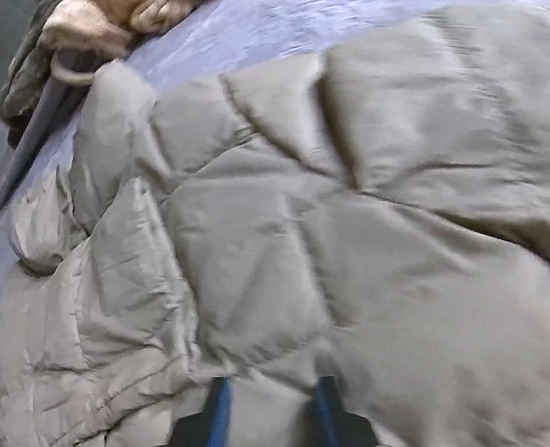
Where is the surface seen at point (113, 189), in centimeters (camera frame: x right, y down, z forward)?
(-11.5, -2.9, 23.6)

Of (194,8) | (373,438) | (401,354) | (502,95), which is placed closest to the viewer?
(373,438)

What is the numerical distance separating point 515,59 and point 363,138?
91mm

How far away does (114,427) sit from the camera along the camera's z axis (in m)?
0.156

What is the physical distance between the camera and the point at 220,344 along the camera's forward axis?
0.455 feet

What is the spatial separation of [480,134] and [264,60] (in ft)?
0.599

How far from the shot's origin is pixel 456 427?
8.1 cm

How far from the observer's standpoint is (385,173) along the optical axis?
0.134m

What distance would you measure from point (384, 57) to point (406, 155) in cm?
6.1

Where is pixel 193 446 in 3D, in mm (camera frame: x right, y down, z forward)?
(-22, 57, 76)

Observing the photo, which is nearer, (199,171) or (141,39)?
(199,171)

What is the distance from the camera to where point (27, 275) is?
279mm

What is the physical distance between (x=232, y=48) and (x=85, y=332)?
0.254m

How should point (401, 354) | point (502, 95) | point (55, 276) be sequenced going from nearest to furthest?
point (401, 354) < point (502, 95) < point (55, 276)

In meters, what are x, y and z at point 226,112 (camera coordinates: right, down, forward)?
(-0.028, -0.066, 0.198)

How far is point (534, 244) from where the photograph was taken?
97 mm

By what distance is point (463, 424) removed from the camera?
0.264 ft

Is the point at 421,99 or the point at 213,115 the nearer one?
the point at 421,99

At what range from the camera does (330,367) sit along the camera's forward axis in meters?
0.108

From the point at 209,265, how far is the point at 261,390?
0.066 m

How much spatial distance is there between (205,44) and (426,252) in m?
0.302

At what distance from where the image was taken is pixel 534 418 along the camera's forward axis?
0.071 meters
